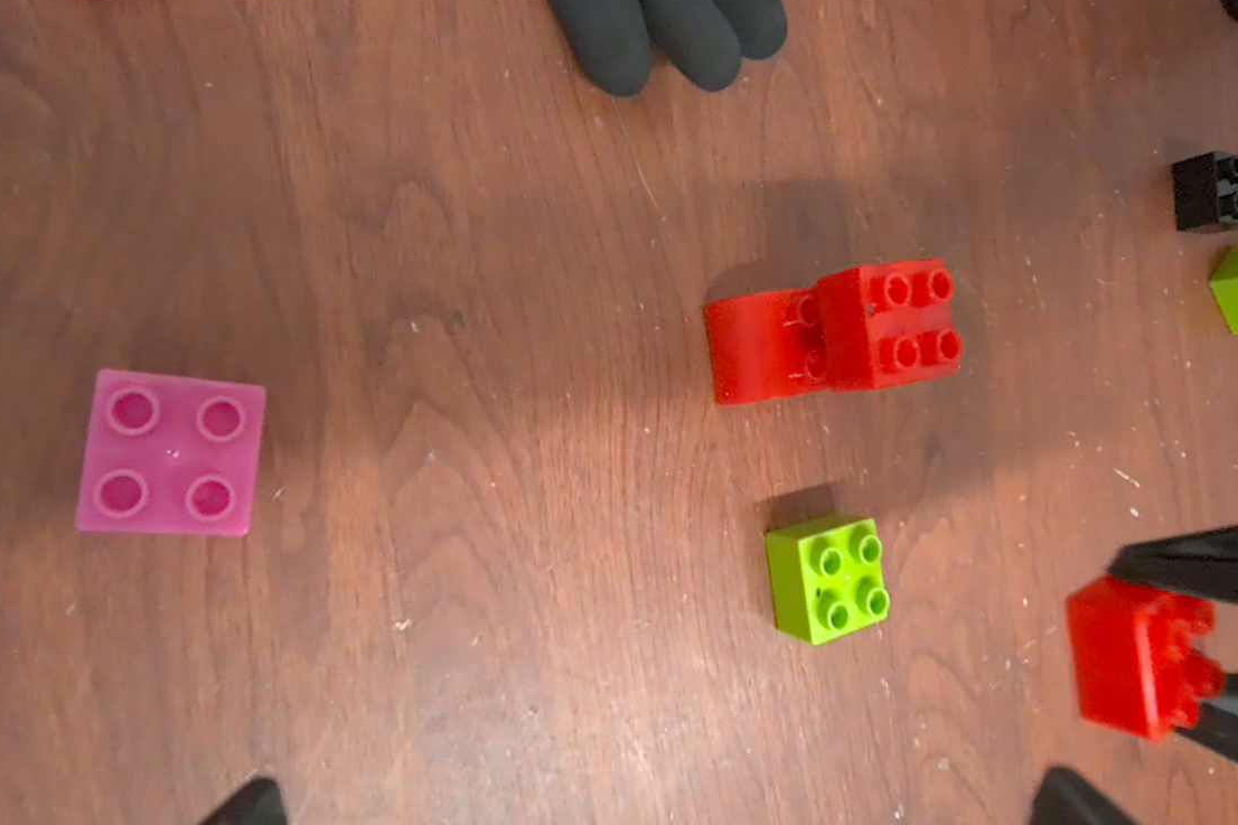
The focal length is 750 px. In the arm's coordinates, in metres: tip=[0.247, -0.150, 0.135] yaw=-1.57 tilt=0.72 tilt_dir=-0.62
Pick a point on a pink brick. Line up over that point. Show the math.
Pink brick: pixel (170, 453)
Where the gripper would land: (458, 603)
Gap right in the image ≈ -0.067 m
Gap up in the image ≈ 0.039 m
Image right, in the arm's axes = (cos(yaw), sin(yaw)) = (cos(-1.57), sin(-1.57)) = (0.001, -1.000)
Image up, in the arm's axes = (-sin(yaw), cos(yaw)) = (1.000, 0.001)
Move = gap right * image right + gap up * image up = -0.067 * (0.001, -1.000) + 0.039 * (1.000, 0.001) = (0.039, 0.067) m
New position = tip + move = (0.247, -0.150) + (0.039, 0.067) = (0.286, -0.083) m
Length of the move = sqrt(0.039^2 + 0.067^2) = 0.078 m
Lined up before the move (within 0.02 m)? 0.078 >= 0.02, so no
